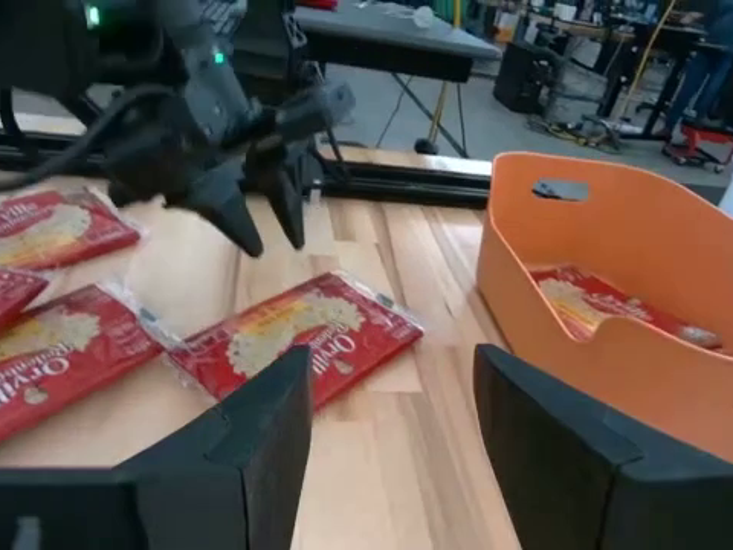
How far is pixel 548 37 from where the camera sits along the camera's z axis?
4.399 m

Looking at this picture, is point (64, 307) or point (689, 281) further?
point (689, 281)

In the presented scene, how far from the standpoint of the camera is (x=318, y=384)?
1.067 ft

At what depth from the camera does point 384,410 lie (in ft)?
1.089

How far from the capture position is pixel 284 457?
0.250 ft

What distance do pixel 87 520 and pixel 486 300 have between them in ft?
1.441

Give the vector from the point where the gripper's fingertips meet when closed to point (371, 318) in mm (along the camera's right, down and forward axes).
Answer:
(-3, 15, 284)

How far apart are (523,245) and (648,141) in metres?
4.384

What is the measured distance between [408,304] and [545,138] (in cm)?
391.0

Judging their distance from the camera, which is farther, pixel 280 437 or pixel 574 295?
pixel 574 295

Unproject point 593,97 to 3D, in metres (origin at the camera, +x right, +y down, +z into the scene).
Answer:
(1.983, -1.557, 4.367)

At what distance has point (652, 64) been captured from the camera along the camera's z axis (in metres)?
3.883

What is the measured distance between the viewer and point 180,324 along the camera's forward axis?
0.364m

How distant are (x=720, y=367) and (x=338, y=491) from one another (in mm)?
206

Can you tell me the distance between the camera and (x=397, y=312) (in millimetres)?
409

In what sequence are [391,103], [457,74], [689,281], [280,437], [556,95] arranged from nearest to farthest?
[280,437] → [689,281] → [457,74] → [391,103] → [556,95]

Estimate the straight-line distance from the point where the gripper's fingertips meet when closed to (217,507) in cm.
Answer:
6.4

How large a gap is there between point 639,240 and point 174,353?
427 mm

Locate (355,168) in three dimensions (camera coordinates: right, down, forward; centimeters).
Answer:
(-1.5, -13.6, 63.6)

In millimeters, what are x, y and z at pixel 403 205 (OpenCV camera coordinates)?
(45, -85, 607)

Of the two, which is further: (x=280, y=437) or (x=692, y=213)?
(x=692, y=213)

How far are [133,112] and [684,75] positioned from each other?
468.6cm

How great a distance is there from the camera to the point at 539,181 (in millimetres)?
473

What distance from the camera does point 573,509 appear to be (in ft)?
0.226

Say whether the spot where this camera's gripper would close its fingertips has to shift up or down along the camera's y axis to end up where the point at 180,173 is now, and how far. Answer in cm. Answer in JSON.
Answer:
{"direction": "up", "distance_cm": 7.5}

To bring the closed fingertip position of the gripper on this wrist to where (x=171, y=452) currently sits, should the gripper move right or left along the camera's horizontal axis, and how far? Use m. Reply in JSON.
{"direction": "left", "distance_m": 0.031}

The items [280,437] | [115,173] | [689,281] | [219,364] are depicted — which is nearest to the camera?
[280,437]
